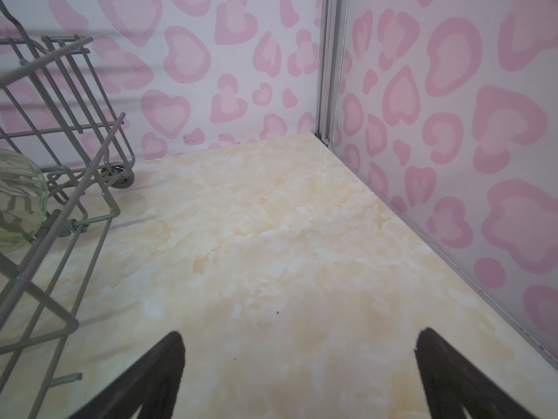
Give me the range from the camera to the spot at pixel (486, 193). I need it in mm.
239 mm
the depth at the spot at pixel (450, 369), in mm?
67 mm
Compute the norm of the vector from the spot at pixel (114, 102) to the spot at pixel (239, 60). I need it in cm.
21 cm
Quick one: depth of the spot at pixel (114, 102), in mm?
387 mm
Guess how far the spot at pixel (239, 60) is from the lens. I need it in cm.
41 cm
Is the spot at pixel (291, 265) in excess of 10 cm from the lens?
yes
